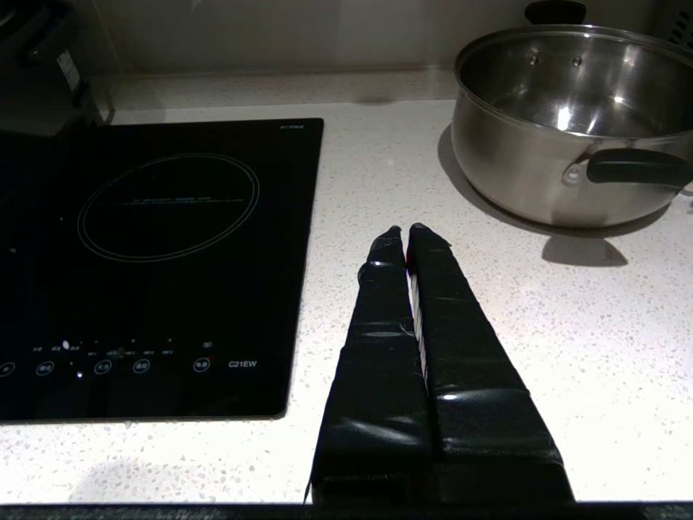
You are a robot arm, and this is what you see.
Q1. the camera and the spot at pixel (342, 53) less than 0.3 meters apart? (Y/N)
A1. N

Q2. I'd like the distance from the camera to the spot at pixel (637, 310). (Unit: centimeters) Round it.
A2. 37 centimeters

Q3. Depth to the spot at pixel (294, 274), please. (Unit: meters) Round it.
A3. 0.43 meters

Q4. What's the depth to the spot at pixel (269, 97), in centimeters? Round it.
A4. 66 centimeters

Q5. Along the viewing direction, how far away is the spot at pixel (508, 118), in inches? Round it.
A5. 15 inches

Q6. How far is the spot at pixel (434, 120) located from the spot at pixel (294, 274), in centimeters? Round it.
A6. 32 centimeters

